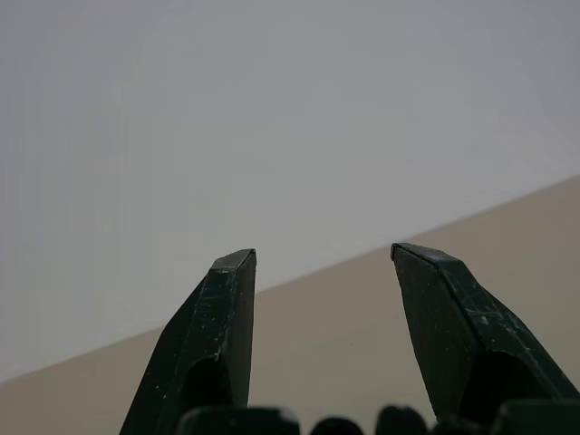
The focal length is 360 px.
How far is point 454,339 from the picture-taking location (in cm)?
6.8

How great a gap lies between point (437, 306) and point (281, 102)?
0.46 metres

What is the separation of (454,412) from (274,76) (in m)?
0.49

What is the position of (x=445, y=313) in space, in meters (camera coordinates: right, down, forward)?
(0.031, 0.019, 0.071)

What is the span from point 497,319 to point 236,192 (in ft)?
1.52

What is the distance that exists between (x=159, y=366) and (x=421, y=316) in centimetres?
5.8

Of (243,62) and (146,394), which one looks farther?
(243,62)

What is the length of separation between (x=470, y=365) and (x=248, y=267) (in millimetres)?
54

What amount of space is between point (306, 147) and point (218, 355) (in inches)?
18.53

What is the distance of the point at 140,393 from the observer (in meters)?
0.06

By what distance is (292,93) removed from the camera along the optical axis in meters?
0.50

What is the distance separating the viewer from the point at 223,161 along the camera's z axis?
498 millimetres

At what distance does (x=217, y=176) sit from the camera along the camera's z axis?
1.641 feet

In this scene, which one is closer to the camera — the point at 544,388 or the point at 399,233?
the point at 544,388

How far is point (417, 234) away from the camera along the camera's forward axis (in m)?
0.52

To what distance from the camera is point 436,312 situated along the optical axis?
0.246 feet

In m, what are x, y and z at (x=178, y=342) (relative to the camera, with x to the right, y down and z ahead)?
(-0.020, 0.022, 0.064)

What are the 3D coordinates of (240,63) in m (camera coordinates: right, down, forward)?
(-0.067, -0.212, 0.480)

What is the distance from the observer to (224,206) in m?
0.51

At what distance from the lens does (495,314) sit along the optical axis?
2.59 inches

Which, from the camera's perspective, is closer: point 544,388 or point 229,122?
point 544,388
